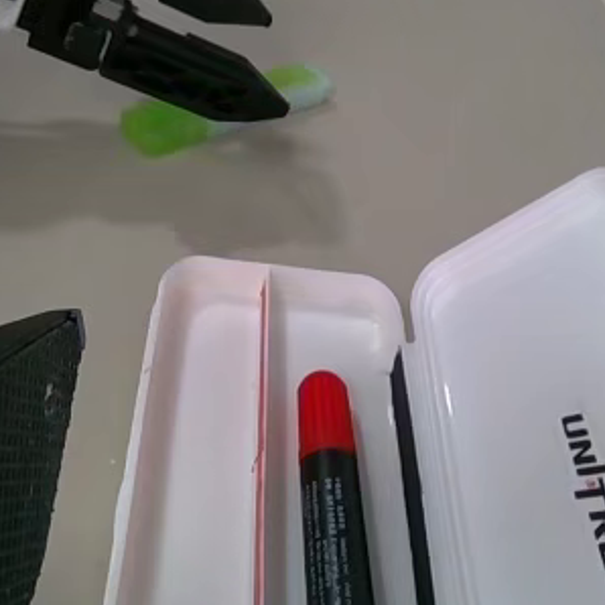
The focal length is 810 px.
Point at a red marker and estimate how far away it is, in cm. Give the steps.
Location: (335, 569)
Edges: (305, 566), (368, 559)
Span in pixels = √((368 - 305)² + (566 - 559)²) = 63 px
Real span ≈ 1.7 cm
Depth = focal length × real span / span in pixels = 810 × 1.7 / 63 = 21.9 cm
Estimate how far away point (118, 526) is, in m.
0.227
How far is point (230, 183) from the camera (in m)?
0.366
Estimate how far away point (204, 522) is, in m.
0.242
